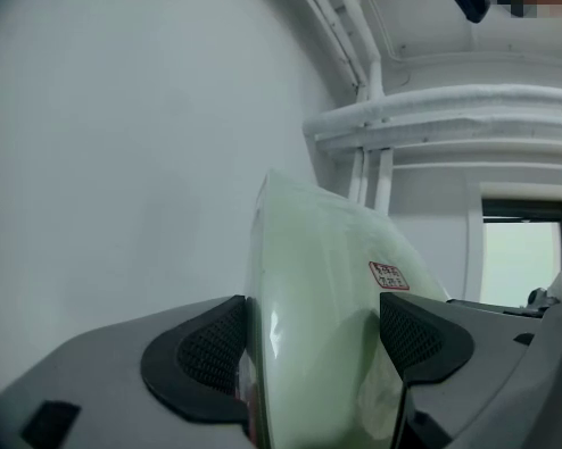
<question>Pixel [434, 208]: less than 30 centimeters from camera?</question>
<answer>No.</answer>
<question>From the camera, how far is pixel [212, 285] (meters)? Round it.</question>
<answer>0.73 meters.</answer>
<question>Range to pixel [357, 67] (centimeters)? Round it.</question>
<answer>97 centimeters.</answer>
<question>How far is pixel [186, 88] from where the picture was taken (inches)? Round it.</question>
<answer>21 inches.</answer>
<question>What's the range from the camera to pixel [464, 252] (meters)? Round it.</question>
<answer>0.65 meters.</answer>
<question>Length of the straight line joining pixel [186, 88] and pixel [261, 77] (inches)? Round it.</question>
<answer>17 inches.</answer>
